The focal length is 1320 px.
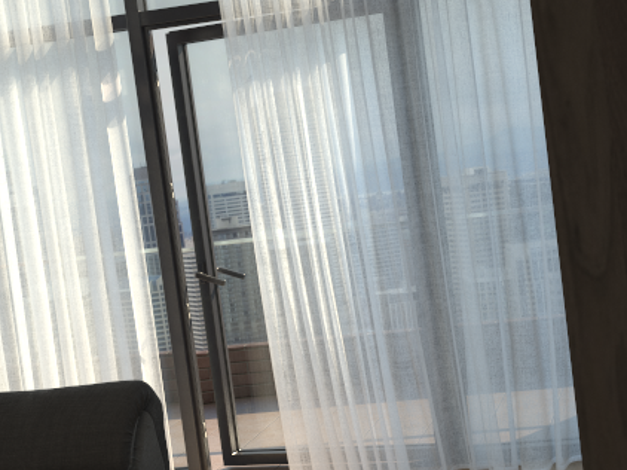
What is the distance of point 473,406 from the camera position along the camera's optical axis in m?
5.32

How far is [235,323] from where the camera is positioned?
5.96m

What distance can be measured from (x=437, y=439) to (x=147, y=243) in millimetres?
1569

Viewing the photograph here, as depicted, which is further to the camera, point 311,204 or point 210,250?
point 210,250

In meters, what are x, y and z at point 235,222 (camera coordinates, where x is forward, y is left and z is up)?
(5.90, 0.34, 0.06)

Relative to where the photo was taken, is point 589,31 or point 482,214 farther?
point 482,214

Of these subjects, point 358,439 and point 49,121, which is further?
point 49,121

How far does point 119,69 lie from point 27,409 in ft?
7.17

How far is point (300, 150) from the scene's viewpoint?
523 centimetres

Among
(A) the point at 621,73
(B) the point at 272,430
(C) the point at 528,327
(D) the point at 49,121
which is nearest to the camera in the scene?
(A) the point at 621,73

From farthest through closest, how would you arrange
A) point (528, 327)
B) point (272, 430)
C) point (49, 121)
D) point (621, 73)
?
1. point (272, 430)
2. point (49, 121)
3. point (528, 327)
4. point (621, 73)

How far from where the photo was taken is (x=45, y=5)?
562 centimetres

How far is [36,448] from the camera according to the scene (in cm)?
390

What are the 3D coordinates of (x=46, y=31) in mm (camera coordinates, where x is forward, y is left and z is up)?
(5614, 1108, 847)

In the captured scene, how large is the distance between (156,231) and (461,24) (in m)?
1.62

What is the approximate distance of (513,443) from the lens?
522cm

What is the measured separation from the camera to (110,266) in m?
5.55

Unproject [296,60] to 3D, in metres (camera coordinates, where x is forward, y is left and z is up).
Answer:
(5.24, 0.07, 0.69)

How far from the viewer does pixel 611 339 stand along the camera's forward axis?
78 centimetres

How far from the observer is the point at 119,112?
551 cm

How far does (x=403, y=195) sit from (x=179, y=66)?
4.24ft

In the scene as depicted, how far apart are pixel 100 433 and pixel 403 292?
1.80 metres

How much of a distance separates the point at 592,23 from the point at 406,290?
15.1 ft
